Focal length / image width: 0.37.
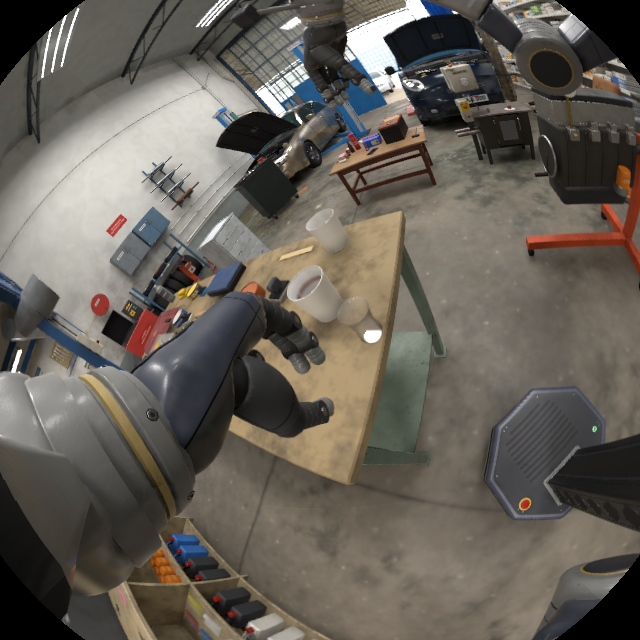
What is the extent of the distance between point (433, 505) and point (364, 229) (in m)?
1.165

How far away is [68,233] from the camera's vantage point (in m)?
2.504

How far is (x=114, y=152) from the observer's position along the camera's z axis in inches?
115.85

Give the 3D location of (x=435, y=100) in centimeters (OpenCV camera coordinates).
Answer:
(156.1, -296.6, 198.5)

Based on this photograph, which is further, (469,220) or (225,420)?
(469,220)

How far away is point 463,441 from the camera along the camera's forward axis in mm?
859

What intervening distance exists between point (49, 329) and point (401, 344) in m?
2.896

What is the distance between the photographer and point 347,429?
14.51 inches

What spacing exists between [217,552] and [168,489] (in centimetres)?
218.9

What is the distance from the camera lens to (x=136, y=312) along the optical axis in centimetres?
339.0

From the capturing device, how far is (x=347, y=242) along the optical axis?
647 millimetres

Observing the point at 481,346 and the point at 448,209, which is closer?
the point at 481,346

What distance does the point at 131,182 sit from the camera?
3.457 meters

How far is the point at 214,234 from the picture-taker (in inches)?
90.63

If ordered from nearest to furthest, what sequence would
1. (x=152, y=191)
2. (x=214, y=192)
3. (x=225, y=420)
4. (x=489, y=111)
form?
(x=225, y=420) < (x=489, y=111) < (x=152, y=191) < (x=214, y=192)

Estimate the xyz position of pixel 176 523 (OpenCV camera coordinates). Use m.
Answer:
(-1.241, 1.760, 1.264)

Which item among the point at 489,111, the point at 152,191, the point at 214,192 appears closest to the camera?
the point at 489,111

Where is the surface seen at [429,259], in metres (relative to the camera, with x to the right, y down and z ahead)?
(0.766, -0.423, 1.520)

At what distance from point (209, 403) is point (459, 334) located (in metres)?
1.334

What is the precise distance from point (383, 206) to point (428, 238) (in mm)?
792

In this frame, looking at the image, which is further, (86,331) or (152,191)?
(152,191)

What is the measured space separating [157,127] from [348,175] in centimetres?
527.9

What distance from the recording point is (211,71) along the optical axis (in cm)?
437.8
